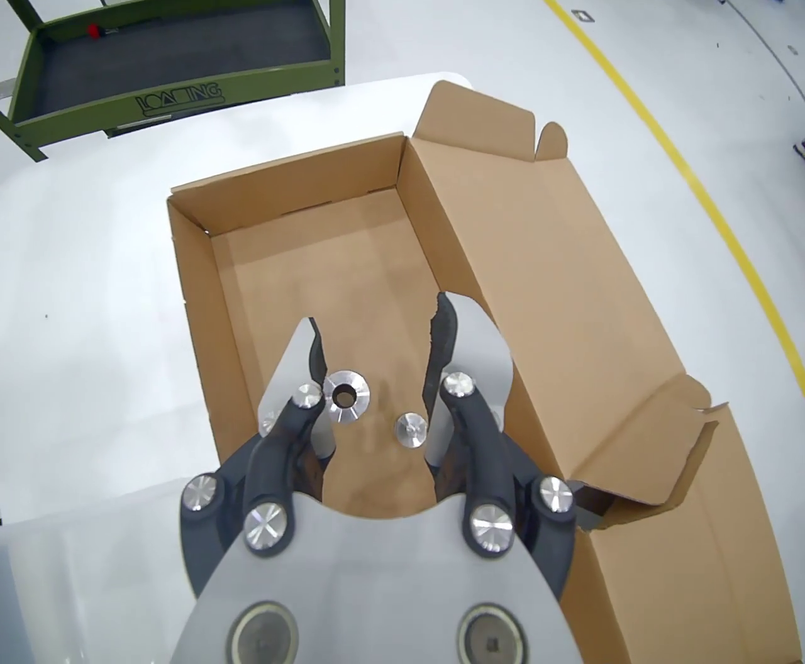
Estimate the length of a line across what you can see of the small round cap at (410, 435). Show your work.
Real size ≈ 3.0 cm
Edges: (410, 412), (410, 448)
Size in the image = 448 - 412 = 36 px
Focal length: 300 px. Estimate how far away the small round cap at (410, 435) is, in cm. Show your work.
Distance = focal length * real size / size in the image = 300 * 3.0 / 36 = 25.0 cm
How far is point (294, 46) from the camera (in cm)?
64.4
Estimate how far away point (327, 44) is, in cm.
64.4
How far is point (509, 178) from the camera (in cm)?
32.6
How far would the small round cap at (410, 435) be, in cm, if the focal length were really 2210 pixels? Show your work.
Distance = focal length * real size / size in the image = 2210 * 3.0 / 36 = 184.2 cm
